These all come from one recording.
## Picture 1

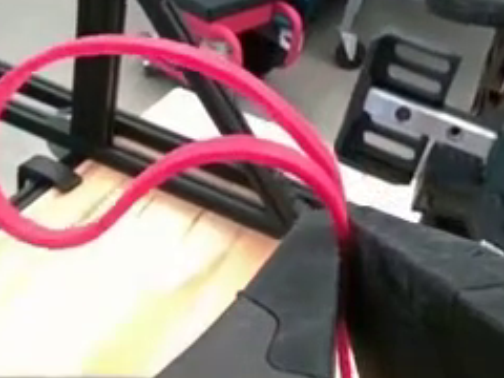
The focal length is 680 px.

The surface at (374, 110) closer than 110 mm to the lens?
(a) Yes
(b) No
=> (b)
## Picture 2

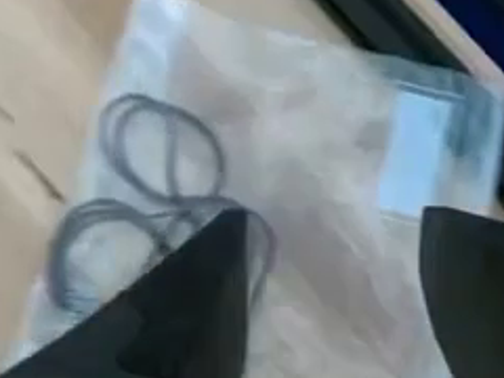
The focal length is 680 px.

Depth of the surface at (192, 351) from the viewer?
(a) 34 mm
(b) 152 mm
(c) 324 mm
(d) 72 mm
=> (d)
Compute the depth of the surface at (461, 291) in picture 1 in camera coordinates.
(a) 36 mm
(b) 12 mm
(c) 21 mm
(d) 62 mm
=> (d)
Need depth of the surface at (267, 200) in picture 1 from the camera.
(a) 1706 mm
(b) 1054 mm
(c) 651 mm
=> (c)
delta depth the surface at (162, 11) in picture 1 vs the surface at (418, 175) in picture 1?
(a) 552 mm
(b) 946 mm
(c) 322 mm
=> (c)
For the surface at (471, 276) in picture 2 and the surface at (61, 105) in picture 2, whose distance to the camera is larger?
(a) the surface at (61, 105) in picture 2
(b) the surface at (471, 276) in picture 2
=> (a)
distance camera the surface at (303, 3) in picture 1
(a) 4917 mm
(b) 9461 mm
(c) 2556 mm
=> (c)
